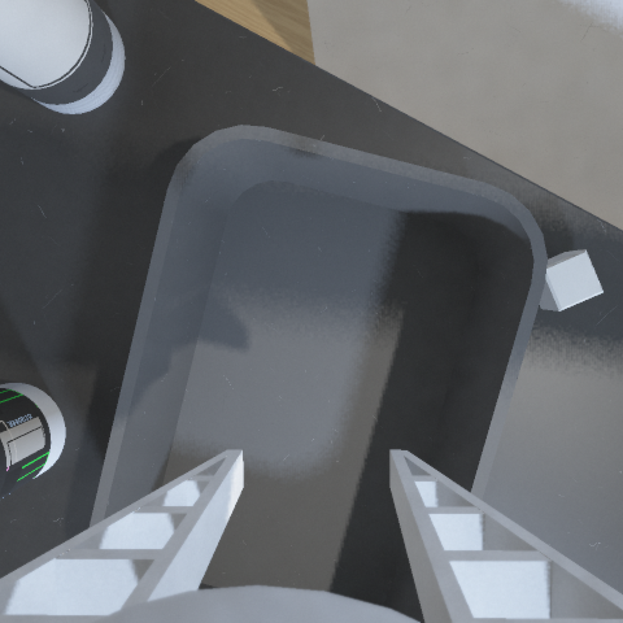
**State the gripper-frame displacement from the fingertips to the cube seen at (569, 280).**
Right by 137mm; up by 60mm; forward by 122mm.

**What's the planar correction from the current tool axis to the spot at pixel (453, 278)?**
Right by 78mm; up by 62mm.

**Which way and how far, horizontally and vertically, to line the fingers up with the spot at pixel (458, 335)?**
Right by 82mm; up by 26mm.

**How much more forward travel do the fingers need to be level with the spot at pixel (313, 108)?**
149mm.

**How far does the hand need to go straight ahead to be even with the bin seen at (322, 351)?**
148mm.

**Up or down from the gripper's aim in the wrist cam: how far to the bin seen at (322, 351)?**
Up by 16mm.

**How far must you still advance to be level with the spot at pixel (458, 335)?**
147mm.

